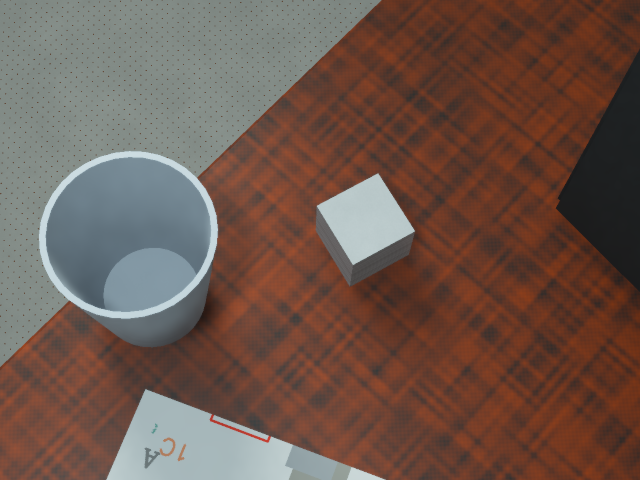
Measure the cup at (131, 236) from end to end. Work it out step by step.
Actual span ≈ 8.6 cm
Edge pixels: (61, 184), (206, 293)
Span in pixels = √((206 - 61)² + (293 - 184)²) = 181 px
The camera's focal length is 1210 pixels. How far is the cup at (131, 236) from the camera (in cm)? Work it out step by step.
Distance = focal length × actual span / span in pixels = 1210 × 8.6 / 181 = 57.5 cm
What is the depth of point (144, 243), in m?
0.640
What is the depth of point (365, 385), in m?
0.626
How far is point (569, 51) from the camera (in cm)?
69.4
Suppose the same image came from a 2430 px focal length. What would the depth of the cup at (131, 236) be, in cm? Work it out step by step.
Distance = focal length × actual span / span in pixels = 2430 × 8.6 / 181 = 115.5 cm
